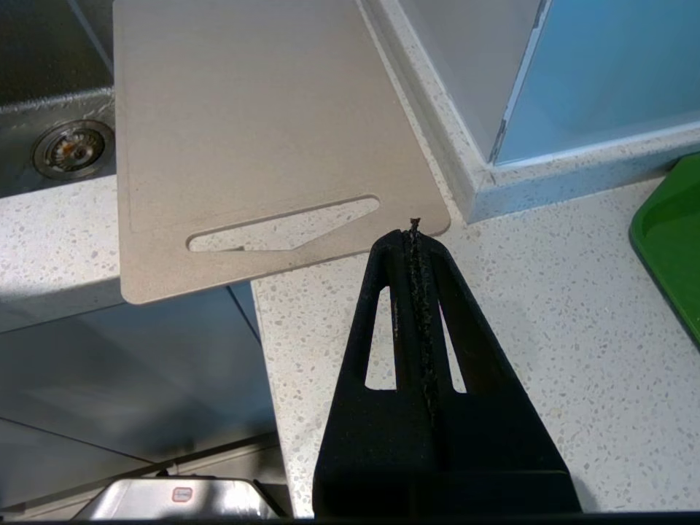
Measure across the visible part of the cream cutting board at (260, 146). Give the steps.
Physical size: about 25.3 cm
Edges: (116, 152), (417, 140)
Size in pixels = sqrt((417 - 116)^2 + (152 - 140)^2) = 301 px
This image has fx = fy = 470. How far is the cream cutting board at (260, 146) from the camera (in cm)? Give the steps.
Distance from the camera = focal length * physical size / size in pixels = 470 * 25.3 / 301 = 39.5 cm
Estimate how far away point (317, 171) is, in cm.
37.9
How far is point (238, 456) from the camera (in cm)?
88.7
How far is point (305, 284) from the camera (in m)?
0.337
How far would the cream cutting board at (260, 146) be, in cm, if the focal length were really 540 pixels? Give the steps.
Distance from the camera = focal length * physical size / size in pixels = 540 * 25.3 / 301 = 45.4 cm
